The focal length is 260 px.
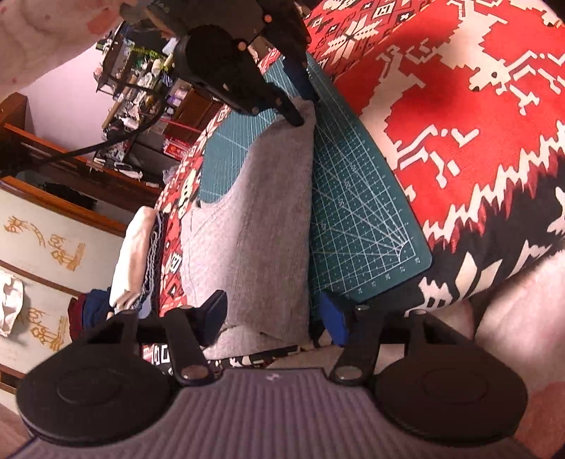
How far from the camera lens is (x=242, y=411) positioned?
44mm

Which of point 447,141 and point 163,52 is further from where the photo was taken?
point 163,52

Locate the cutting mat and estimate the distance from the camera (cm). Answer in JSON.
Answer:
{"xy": [353, 198], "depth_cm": 18.7}

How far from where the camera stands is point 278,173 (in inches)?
9.38

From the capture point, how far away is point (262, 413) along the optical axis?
0.044 meters

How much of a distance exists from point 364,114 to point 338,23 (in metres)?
0.232

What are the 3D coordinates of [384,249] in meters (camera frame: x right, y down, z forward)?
(0.069, 0.009, 0.155)

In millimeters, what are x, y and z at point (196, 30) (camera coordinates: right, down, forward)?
(-53, -139, 134)

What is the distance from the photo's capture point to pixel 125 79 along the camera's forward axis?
1.767m

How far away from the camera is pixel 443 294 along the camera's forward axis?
11.9 centimetres

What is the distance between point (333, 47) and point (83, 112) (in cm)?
297.0

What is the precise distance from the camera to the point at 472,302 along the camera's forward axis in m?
0.106

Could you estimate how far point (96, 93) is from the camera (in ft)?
6.286

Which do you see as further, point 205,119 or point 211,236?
point 205,119

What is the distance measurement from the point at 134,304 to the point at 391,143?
23.00 inches

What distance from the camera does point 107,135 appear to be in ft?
6.917

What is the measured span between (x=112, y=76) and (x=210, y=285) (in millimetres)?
2567

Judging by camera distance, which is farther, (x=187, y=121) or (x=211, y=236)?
(x=187, y=121)
